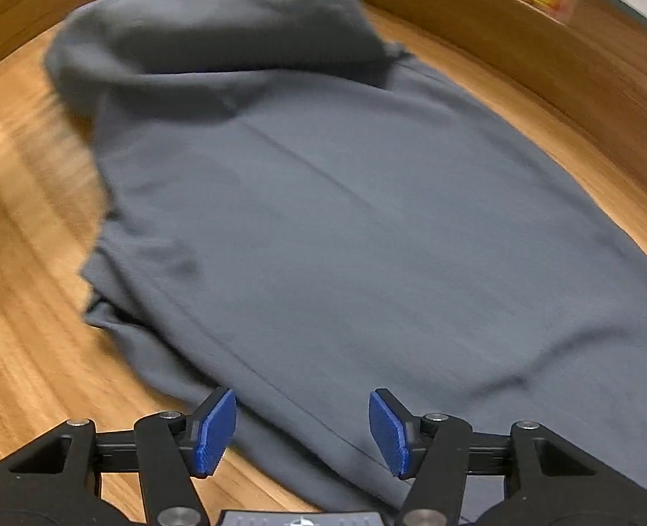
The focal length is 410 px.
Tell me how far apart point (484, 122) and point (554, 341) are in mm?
165

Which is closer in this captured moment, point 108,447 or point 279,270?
point 108,447

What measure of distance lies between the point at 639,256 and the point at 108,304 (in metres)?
0.343

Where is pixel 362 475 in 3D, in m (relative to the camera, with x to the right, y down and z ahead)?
(0.018, 0.092, 0.164)

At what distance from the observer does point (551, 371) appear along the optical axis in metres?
0.192

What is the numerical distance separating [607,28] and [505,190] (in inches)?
7.17

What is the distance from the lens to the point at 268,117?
263 mm

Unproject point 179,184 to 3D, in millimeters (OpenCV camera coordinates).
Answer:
(-86, -48, 235)

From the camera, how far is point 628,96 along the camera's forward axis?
0.851 feet

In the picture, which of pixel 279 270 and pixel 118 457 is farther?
pixel 279 270

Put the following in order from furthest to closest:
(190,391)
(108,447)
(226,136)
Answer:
(226,136), (190,391), (108,447)

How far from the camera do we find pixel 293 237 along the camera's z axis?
22.3 cm

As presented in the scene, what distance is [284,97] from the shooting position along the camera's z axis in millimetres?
269

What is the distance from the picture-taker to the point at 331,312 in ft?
0.664

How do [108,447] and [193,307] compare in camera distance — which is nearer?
[108,447]

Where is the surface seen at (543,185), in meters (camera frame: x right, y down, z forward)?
(0.151, -0.055, 0.253)

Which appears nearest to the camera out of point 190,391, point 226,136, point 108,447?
point 108,447

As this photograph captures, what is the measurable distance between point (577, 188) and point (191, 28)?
285 millimetres

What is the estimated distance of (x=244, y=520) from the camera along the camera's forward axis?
0.171ft

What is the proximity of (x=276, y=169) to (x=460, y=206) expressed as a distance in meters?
0.113

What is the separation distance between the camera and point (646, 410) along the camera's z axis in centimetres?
18.4

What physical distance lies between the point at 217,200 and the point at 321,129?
3.34 inches

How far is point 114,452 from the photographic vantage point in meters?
0.076
